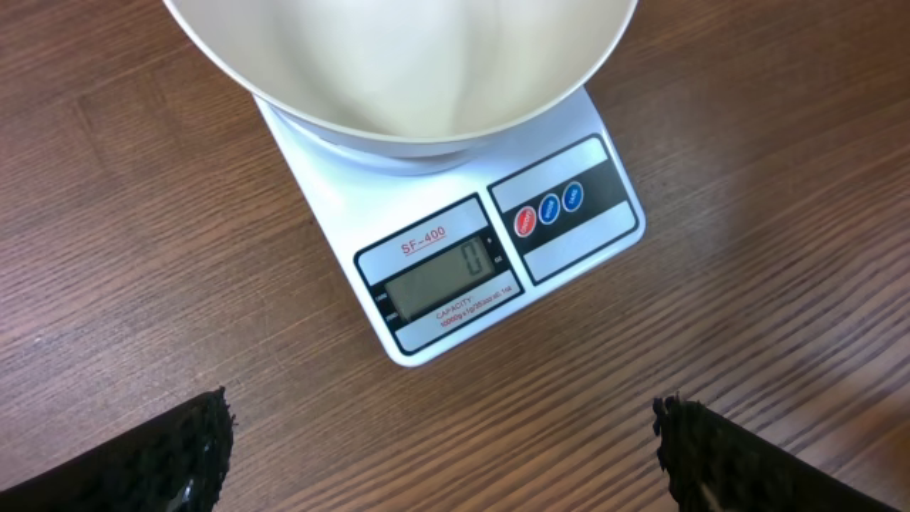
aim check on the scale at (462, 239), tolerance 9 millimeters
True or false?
False
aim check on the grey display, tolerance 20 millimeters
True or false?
False
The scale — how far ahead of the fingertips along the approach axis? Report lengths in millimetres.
About 135 millimeters along the axis.
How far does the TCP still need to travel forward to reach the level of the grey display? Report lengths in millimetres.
129 millimeters.
